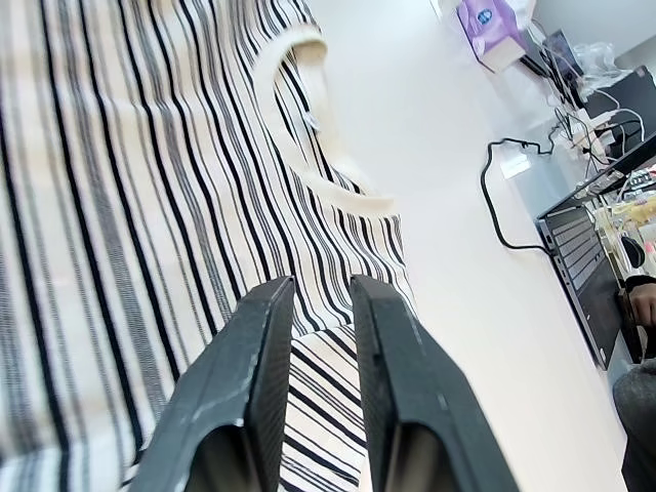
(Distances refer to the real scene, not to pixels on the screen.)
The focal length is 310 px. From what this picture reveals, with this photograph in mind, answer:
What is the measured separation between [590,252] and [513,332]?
421mm

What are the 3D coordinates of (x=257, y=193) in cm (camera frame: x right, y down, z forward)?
(-4.2, -4.4, 18.8)

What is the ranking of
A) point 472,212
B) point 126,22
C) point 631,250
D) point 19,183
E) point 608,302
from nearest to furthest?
point 19,183, point 126,22, point 472,212, point 608,302, point 631,250

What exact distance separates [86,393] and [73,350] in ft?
0.056

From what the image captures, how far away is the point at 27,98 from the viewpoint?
0.132 metres

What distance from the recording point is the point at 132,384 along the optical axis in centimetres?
12.6

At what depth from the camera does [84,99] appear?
0.480ft

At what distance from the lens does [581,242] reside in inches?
22.74

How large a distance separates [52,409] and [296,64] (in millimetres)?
260

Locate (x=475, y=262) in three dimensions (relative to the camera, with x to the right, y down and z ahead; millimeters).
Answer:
(154, -2, 324)

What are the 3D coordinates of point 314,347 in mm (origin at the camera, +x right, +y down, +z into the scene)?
(-7, 47, 177)

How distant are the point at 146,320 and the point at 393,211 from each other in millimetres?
196

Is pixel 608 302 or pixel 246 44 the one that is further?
pixel 608 302

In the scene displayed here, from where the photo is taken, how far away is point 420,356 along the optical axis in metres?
0.061

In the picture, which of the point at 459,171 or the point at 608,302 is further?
the point at 608,302

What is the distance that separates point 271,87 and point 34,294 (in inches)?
7.35

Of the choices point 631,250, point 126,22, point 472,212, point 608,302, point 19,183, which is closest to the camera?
point 19,183

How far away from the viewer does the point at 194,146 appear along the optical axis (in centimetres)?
17.4

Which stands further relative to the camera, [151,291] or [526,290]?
[526,290]

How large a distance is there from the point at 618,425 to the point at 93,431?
61.9 cm

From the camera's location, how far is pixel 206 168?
0.571 feet

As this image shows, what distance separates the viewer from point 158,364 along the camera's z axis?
0.437ft

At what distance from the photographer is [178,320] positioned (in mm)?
143
